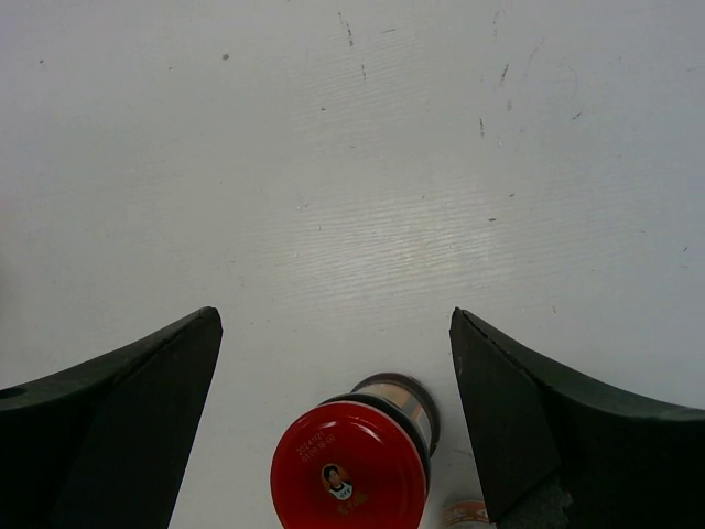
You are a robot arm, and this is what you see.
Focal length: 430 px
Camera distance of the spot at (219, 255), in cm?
35.2 cm
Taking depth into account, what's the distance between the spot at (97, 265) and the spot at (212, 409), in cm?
16.9 cm
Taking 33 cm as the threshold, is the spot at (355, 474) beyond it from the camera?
no
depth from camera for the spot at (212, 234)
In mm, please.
357 mm
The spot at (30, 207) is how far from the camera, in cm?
40.8 cm
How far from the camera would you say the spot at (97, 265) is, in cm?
38.1 cm
